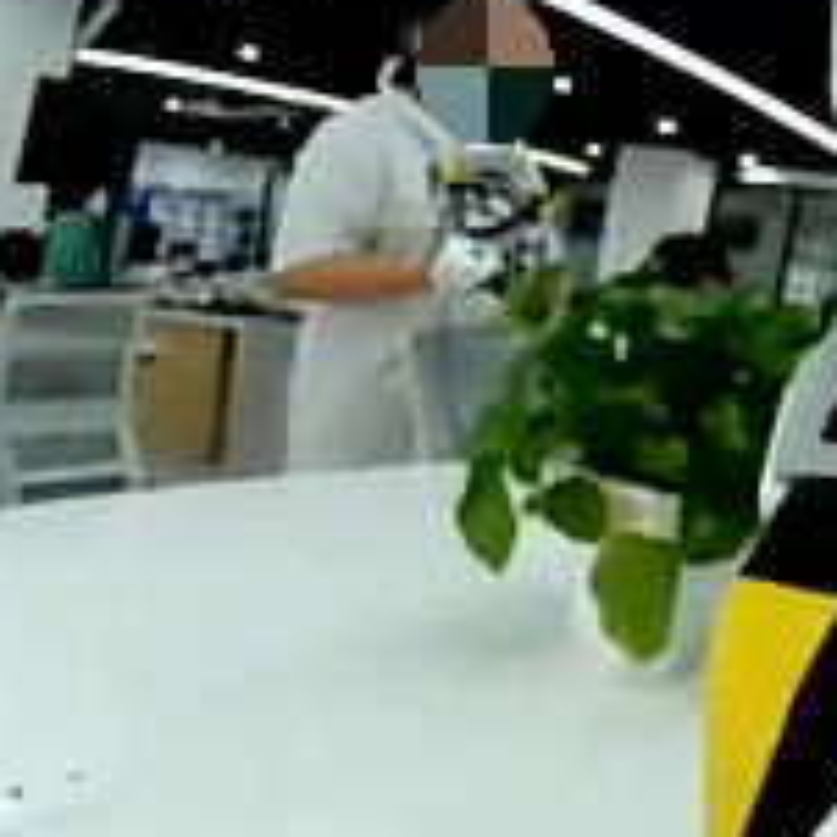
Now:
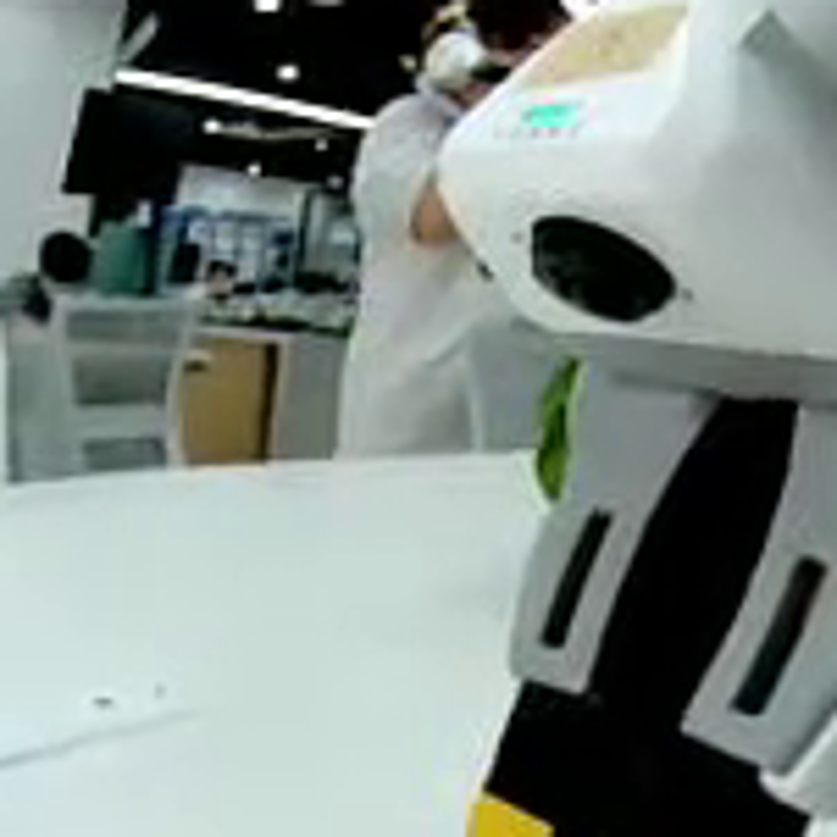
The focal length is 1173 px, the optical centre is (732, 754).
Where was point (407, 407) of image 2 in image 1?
[356, 418]
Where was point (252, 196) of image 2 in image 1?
[214, 174]
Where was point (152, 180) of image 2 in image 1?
[108, 166]
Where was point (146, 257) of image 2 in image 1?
[100, 246]
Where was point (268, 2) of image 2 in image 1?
out of view
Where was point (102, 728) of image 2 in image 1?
[13, 829]
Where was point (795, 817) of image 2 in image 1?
moved
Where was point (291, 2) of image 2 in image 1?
out of view
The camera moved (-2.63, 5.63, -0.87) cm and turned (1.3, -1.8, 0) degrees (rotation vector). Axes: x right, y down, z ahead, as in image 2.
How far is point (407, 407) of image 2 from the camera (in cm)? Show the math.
In image 1: (356, 418)
Lens distortion: too large to triangulate
Depth: about 171.2 cm
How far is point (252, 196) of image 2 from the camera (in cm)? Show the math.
In image 1: (214, 174)
Lens distortion: too large to triangulate
Depth: about 552.6 cm
